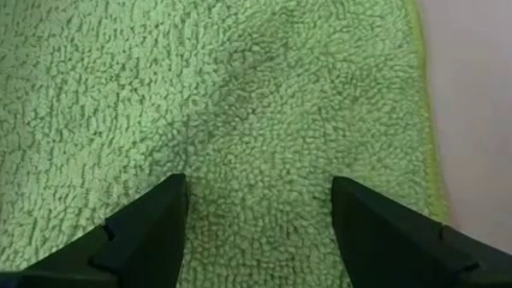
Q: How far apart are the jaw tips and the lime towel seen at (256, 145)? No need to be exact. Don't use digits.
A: Fourteen millimetres.
